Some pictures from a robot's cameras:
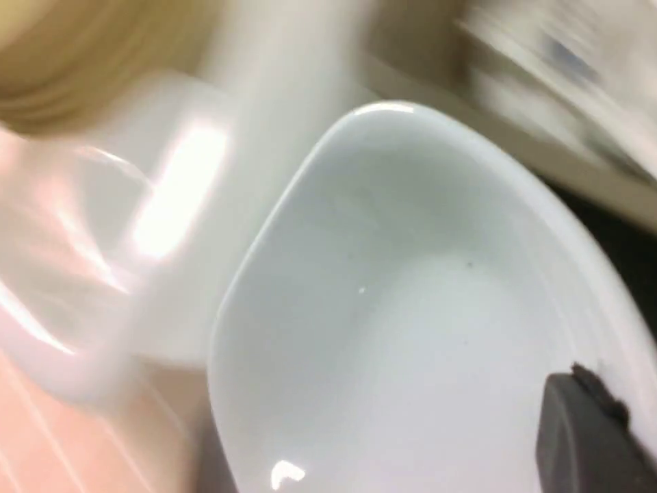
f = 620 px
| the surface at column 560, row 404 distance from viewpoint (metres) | 0.097 |
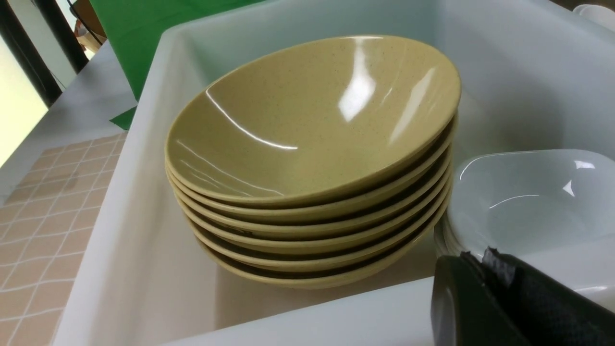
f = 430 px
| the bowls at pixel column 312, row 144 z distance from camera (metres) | 0.407 |
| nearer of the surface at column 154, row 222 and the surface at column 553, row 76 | surface at column 154, row 222 |
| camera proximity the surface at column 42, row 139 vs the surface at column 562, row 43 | surface at column 562, row 43 |
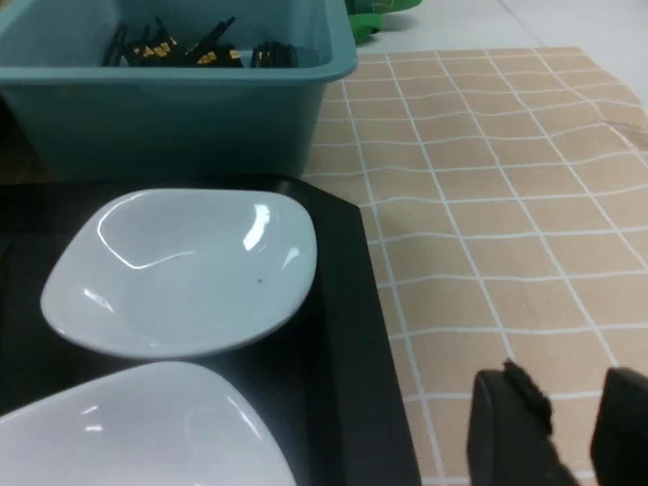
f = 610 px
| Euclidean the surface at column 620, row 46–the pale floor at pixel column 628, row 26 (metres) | 0.064 |
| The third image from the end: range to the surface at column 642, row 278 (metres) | 0.306 |
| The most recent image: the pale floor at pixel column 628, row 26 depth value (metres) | 0.674 |
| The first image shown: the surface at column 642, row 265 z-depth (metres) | 0.307 |
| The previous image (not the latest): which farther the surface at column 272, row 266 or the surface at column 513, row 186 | surface at column 513, row 186 |
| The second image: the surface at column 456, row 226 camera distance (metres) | 0.285 |
